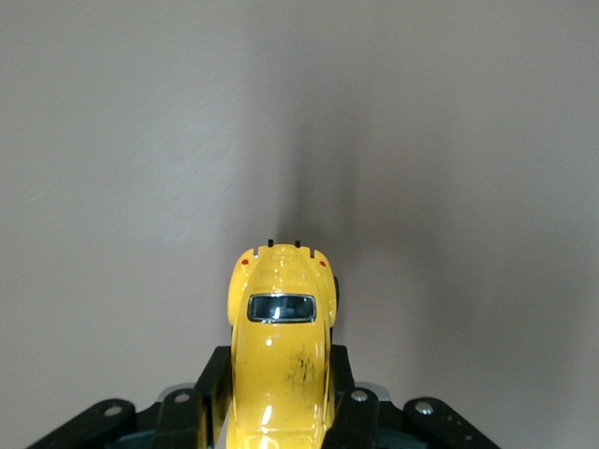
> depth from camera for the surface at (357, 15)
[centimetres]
23.2 cm
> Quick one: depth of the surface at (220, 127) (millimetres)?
235 mm
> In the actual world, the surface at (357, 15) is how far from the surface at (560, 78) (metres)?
0.148 m
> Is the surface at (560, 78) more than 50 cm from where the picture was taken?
no
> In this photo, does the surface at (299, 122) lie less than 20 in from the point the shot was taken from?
yes
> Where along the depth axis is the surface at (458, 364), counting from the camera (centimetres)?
27.7 cm
